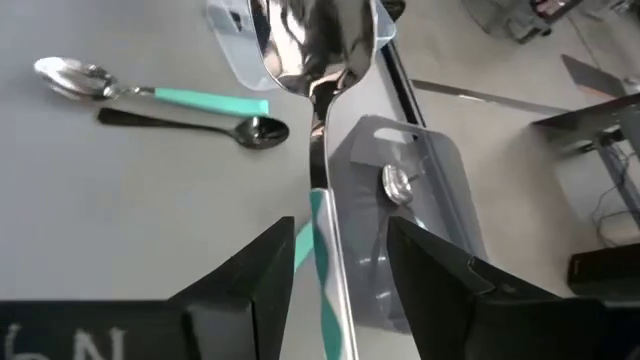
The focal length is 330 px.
Operator: If the gripper were to line up with the teal-handled spoon at 81,80, would it shift left or right?
Robot: Left
Operator: Question for the scene: gripper goes 10 inches ahead in its facing direction — is the teal-handled spoon at 81,80 still beyond it?
Robot: No
Operator: I want to point straight at the teal-handled spoon at 81,80. In my camera view, up or down?
Robot: Up
